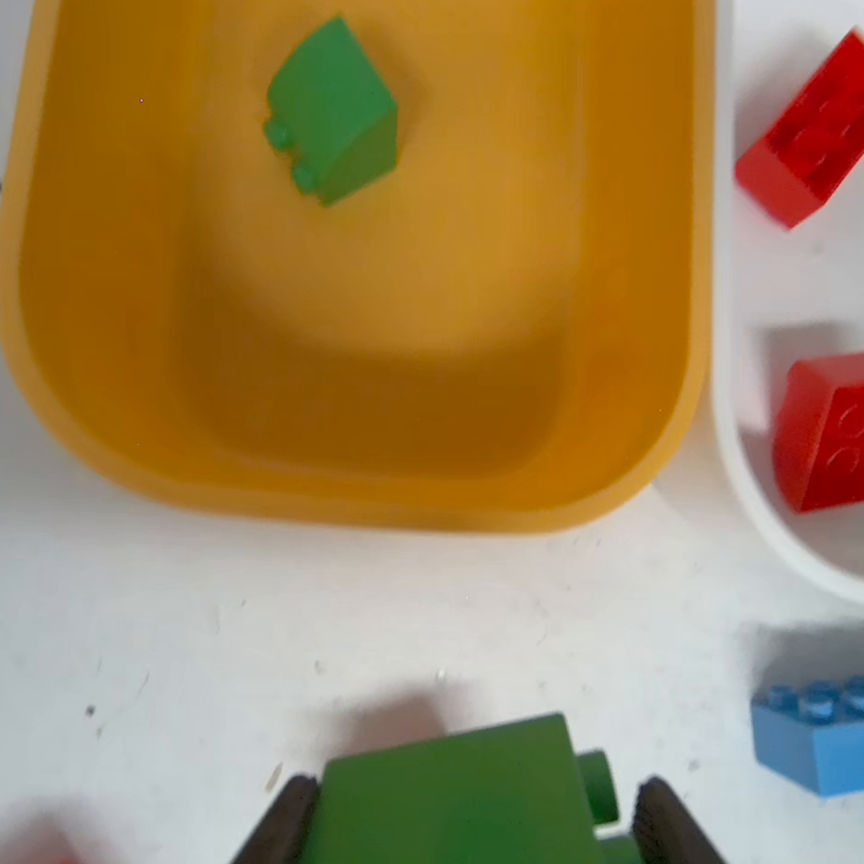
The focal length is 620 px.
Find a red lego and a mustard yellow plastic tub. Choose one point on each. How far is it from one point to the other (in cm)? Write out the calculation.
Red lego: at (798, 162), depth ≈ 22.0 cm
Mustard yellow plastic tub: at (432, 353), depth ≈ 20.9 cm
Offset in the image plane ≈ 14.5 cm
Depth offset = 22.0 - 20.9 = 1.1 cm
Straight-line distance = √(offset in the image plane² + depth offset²) = √(14.5² + 1.1²) = 14.5 cm
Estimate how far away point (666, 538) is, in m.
0.220
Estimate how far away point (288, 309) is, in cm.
20.2
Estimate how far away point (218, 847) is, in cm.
18.2
